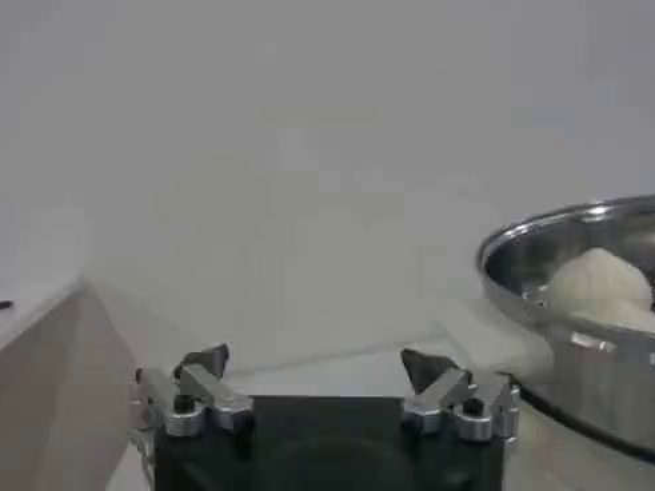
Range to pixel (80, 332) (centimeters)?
65.0

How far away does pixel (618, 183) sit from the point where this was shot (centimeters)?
63.4

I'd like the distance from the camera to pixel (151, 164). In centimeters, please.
59.1

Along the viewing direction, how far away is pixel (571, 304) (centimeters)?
38.1

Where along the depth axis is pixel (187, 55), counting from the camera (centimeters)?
55.9

